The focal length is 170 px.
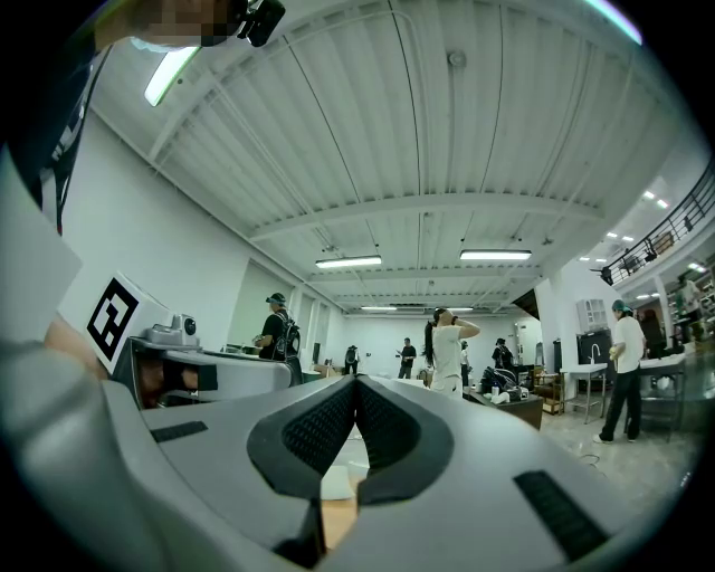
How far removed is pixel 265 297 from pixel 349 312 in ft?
8.380

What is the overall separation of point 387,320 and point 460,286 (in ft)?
7.318

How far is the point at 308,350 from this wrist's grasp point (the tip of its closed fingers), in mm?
4556

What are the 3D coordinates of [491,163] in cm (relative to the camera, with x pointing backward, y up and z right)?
(-118.0, 126.5, 133.8)

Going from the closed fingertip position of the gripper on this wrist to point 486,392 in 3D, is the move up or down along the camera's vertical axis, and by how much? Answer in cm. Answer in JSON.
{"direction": "down", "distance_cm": 94.0}

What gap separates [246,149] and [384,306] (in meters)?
4.319

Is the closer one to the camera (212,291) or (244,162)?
(244,162)

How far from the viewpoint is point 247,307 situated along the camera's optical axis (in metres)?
2.657

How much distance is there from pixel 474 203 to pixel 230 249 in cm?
338.8

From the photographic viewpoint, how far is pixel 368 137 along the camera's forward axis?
121.2 cm

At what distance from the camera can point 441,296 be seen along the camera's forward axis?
4356 millimetres

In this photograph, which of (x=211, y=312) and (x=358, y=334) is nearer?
(x=211, y=312)

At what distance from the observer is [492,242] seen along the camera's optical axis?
226.4cm

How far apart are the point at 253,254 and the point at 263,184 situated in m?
1.379

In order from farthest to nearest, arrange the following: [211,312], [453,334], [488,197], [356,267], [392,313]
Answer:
[392,313] → [356,267] → [211,312] → [488,197] → [453,334]

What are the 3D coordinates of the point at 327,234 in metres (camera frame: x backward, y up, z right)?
(-2.504, 0.853, -0.473)

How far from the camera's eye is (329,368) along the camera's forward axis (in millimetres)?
3983

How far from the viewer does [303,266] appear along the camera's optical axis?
3614 mm

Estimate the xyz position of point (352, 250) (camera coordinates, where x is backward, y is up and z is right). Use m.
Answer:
(-2.969, 0.687, -0.106)

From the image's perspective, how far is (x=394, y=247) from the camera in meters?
2.784

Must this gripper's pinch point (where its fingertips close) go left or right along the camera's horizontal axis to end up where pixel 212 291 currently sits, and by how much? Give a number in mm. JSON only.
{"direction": "left", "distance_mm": 2113}

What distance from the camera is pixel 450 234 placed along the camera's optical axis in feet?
7.459

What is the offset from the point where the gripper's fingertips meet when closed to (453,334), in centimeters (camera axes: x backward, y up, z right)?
(-115.5, -32.9, 79.7)

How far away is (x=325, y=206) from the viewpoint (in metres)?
2.049

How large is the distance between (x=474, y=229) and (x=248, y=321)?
3.992 metres

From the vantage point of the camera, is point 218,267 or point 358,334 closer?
point 218,267

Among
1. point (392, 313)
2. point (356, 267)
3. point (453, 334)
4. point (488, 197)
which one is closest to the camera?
point (453, 334)
